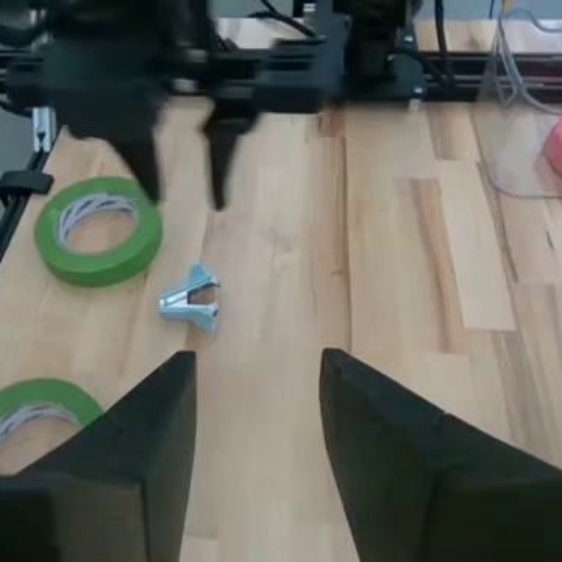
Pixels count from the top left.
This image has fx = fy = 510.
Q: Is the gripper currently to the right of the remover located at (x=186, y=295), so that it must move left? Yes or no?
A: yes
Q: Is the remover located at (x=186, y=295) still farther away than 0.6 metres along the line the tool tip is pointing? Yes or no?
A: no
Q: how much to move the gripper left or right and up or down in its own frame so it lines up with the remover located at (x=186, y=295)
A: left 0.036 metres, then down 0.108 metres
